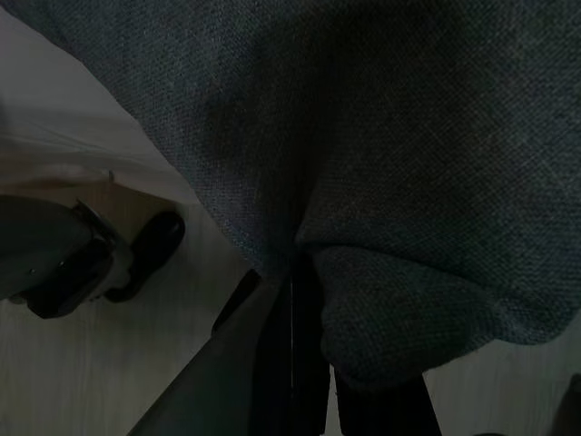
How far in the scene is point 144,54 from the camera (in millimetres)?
76

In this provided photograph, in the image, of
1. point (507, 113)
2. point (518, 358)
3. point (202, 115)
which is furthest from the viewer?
point (518, 358)

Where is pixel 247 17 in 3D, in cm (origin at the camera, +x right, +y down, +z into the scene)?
(-0.8, -3.6, 6.7)

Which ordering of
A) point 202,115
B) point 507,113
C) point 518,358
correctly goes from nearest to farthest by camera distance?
point 507,113, point 202,115, point 518,358

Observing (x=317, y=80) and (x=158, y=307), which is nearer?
(x=317, y=80)

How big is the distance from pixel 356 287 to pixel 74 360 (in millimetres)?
761

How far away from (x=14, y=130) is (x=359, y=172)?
222mm

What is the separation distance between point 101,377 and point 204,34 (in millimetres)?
748

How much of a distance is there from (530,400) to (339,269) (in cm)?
76.5

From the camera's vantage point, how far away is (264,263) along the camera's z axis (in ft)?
0.318

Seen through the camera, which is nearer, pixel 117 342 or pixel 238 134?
pixel 238 134

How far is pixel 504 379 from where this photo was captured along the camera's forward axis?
64.0cm

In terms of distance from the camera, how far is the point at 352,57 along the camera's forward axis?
66mm

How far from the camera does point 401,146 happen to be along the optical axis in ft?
0.209

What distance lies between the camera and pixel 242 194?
0.087 metres

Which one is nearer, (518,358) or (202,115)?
(202,115)

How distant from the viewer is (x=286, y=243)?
94 millimetres

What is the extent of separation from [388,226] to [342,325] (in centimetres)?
1.9

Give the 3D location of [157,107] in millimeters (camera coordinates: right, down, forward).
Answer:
(-29, -23, 80)

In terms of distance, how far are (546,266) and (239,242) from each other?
2.58 inches

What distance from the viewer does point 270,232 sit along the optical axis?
0.092 meters

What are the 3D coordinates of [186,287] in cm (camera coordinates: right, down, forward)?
(-18.6, 13.4, 65.4)

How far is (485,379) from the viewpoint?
0.642 meters
